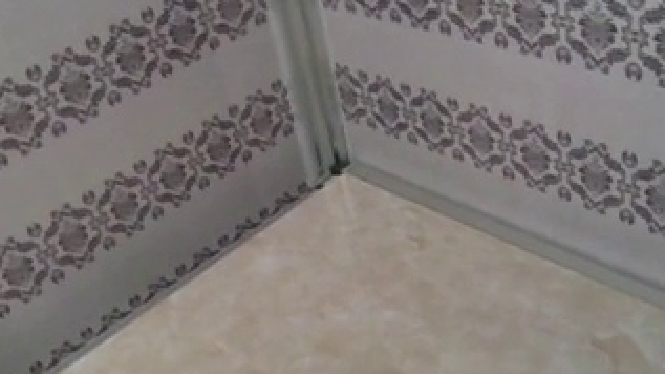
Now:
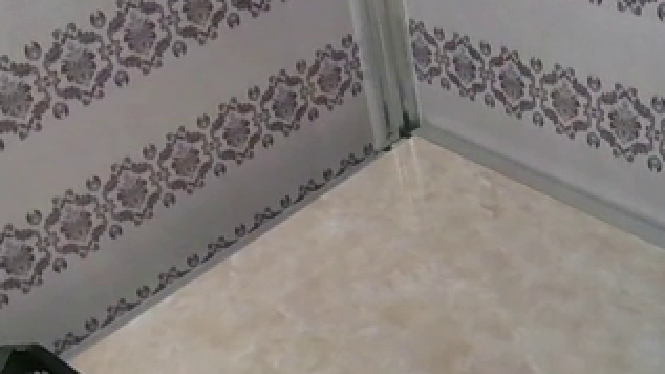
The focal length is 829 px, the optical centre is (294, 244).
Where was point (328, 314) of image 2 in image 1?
[265, 347]
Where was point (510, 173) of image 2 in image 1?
[435, 206]
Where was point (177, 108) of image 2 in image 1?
[114, 154]
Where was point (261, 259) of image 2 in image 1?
[200, 297]
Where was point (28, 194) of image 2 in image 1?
out of view
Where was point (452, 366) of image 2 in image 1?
out of view
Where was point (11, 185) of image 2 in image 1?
out of view
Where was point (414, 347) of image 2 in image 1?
out of view
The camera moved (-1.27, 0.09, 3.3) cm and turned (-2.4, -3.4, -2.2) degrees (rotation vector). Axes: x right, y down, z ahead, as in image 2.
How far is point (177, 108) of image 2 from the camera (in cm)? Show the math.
Same point in image 1: (114, 154)
Lens distortion: small
With the camera's turn undone = (114, 154) rotated by (2.4, 3.4, 2.2) degrees = (168, 114)
Disparity in x = 168 - 177 = -9 px, too small to triangulate
Depth ≈ 75.9 cm
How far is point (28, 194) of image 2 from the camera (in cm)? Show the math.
Same point in image 1: out of view, so can't triangulate
Depth ≈ 70.7 cm
